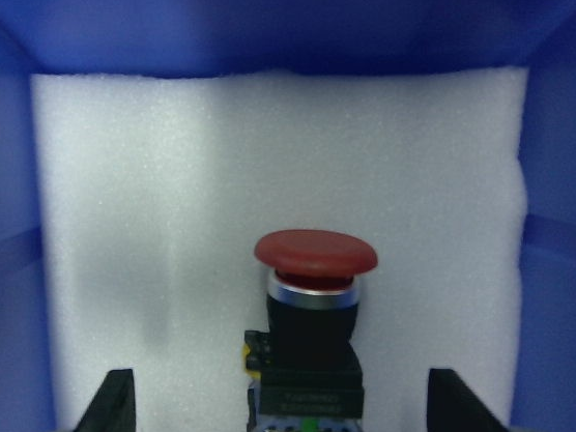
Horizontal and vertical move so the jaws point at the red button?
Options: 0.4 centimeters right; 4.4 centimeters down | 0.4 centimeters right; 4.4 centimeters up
0.4 centimeters right; 4.4 centimeters up
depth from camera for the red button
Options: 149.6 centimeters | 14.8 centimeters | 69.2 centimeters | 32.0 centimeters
14.8 centimeters
